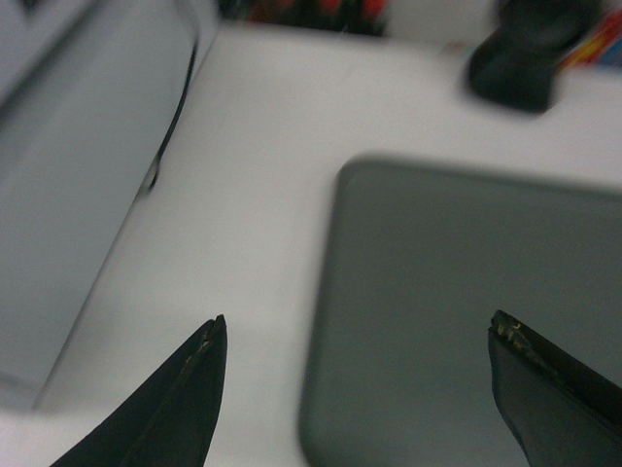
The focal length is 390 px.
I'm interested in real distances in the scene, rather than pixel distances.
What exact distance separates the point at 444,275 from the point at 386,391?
0.355 feet

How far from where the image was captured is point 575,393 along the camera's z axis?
72 mm

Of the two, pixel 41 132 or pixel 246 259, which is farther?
pixel 246 259

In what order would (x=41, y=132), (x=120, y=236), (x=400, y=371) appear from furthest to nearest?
(x=120, y=236) > (x=400, y=371) > (x=41, y=132)

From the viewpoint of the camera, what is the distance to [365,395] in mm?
255

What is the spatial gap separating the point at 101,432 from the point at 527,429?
0.086m

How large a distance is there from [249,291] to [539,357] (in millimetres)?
240

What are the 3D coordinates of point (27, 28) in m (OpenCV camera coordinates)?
(-0.156, -0.114, 0.209)

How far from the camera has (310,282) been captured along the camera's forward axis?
306mm

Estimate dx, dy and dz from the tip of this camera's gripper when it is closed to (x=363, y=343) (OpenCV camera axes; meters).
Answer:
(0.022, 0.049, 0.175)

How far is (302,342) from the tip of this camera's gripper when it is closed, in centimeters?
18.2

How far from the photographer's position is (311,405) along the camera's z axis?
0.250 metres

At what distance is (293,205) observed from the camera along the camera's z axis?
0.352 meters

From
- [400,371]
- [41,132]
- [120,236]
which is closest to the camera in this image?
[41,132]

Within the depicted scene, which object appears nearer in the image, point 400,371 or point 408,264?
point 400,371

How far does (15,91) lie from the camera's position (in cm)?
20.8

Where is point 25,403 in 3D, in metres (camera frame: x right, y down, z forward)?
(-0.178, 0.098, 0.236)

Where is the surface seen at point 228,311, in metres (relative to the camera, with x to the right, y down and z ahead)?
(-0.067, 0.052, 0.287)

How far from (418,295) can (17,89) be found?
0.930 ft

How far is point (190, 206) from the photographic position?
34.4 centimetres

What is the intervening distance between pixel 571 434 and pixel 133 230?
1.066ft

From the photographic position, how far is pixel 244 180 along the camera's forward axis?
36.6 cm

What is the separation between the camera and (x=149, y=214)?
13.17 inches

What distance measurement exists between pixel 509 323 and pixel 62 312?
0.895ft

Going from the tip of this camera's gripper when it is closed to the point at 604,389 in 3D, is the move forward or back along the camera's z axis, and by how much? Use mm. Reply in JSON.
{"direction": "back", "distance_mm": 27}

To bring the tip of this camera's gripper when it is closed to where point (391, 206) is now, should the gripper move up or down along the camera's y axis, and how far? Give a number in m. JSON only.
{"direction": "up", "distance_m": 0.054}

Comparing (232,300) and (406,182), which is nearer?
(232,300)
